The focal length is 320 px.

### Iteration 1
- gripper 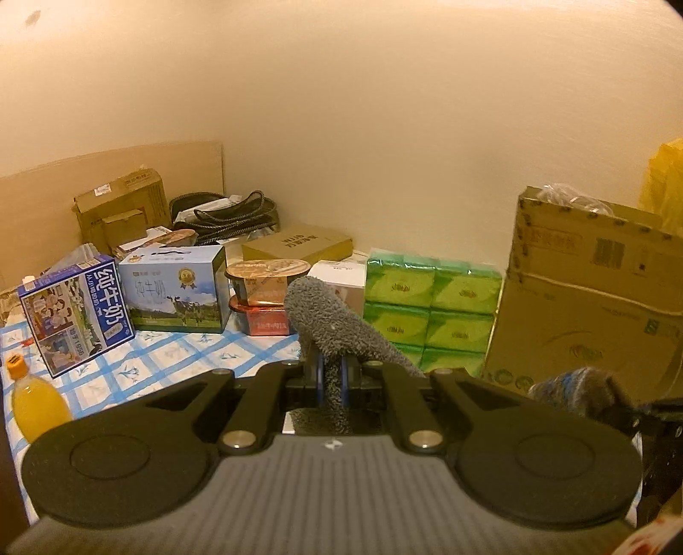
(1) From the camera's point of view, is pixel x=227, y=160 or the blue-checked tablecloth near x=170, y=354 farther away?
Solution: pixel x=227, y=160
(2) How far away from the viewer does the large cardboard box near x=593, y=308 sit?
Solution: around 405 mm
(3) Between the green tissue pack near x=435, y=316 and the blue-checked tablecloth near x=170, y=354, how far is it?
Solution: around 605 mm
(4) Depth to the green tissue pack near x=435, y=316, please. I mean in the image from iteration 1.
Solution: around 588 mm

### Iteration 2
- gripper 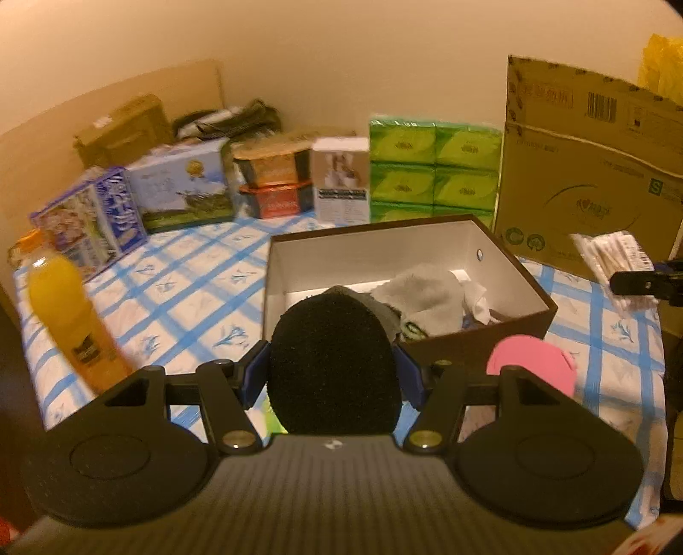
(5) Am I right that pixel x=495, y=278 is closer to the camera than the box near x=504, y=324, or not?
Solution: no
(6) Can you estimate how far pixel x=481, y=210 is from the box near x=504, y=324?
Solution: around 361 mm
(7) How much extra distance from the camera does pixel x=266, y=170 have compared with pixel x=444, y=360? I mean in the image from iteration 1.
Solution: around 911 mm
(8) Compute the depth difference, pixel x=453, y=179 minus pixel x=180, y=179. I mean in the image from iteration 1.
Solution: around -491 mm
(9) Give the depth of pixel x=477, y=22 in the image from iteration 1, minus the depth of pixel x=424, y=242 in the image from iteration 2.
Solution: 243 mm
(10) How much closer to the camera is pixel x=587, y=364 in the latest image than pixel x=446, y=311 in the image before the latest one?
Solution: 228 mm
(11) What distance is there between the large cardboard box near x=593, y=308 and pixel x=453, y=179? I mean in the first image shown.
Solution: around 717 mm
